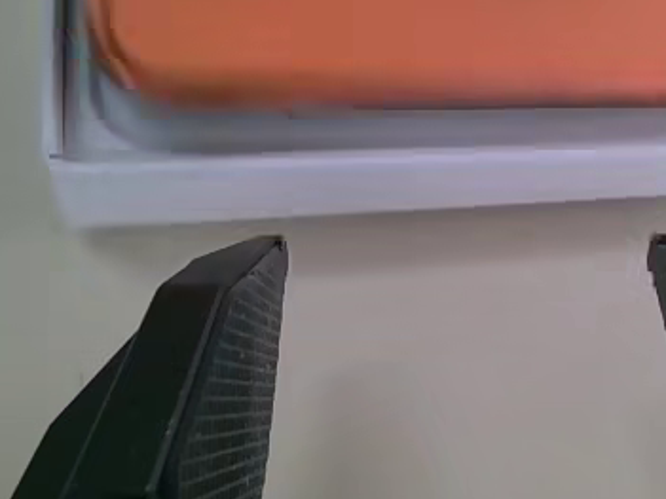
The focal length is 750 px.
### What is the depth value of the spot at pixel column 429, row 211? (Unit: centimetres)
15.9

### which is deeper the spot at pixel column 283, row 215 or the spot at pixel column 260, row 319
spot at pixel column 283, row 215

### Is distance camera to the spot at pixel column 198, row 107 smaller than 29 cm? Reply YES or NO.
YES

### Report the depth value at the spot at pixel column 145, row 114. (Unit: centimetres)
14.3

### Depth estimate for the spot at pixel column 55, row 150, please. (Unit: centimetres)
13.9

